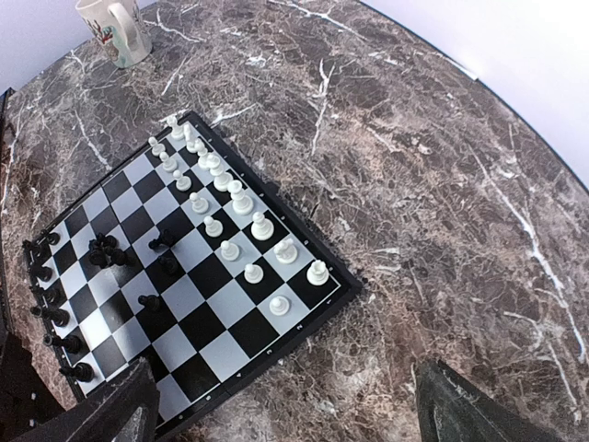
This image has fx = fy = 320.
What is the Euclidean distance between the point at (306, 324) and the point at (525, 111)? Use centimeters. About 42.2 cm, straight-line.
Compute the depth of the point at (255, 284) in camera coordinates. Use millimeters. Around 263 mm.
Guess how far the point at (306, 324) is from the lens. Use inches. Somewhere near 9.6 in.
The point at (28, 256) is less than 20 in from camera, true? Yes.
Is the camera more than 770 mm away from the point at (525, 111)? No.
